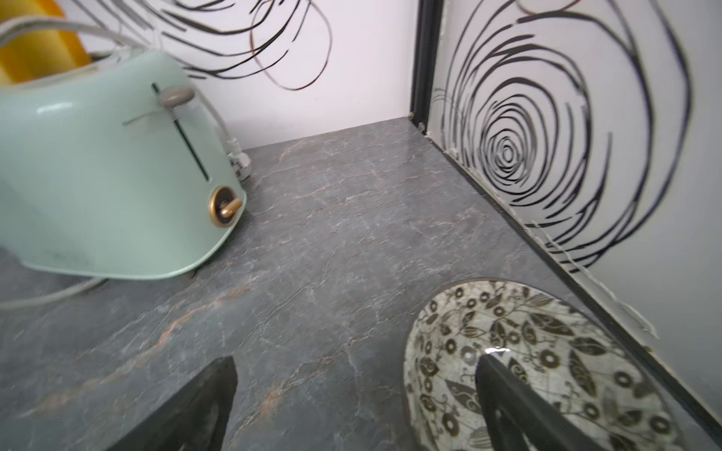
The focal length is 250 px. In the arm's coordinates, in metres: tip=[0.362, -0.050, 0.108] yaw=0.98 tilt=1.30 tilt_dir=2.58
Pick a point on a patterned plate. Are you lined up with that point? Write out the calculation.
Patterned plate: at (547, 343)
Where the gripper would land if it went straight down: (369, 433)
Gap right in the picture ≈ 0.108 m
Gap up in the picture ≈ 0.031 m
Picture right, in the arm's axes = (cos(yaw), sin(yaw)) = (cos(0.98), sin(0.98)) = (0.557, 0.830)
Picture up, in the arm's axes = (-sin(yaw), cos(yaw)) = (-0.830, 0.557)
Move = gap right · picture right + gap up · picture up = 0.108 · (0.557, 0.830) + 0.031 · (-0.830, 0.557) = (0.034, 0.107) m
Target = tip + move = (0.362, -0.050) + (0.034, 0.107) = (0.396, 0.057) m
Distance to move = √(0.034² + 0.107²) = 0.112 m
Lined up (within 0.02 m)? 0.112 ≥ 0.02, so no
